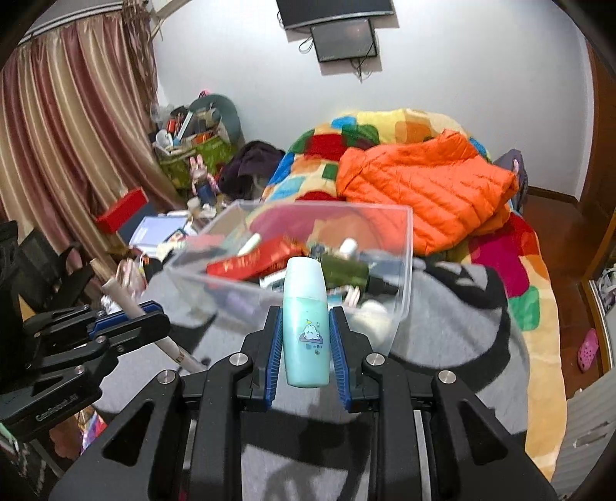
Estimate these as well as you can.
Operator: What depth does the camera see the spot at 343,59 at?
Robot: Approx. 116.9 cm.
Operator: What depth does the camera see the spot at 398,247 at?
Robot: Approx. 29.5 cm.
Operator: What depth does the camera see the spot at 141,162 at?
Robot: Approx. 145.9 cm.
Operator: What depth does the camera see the spot at 273,359 at?
Robot: Approx. 8.1 cm.
Operator: What depth does the camera see the spot at 292,87 at?
Robot: Approx. 141.6 cm.
Operator: What depth does the camera see the spot at 277,442 at?
Robot: Approx. 15.0 cm.
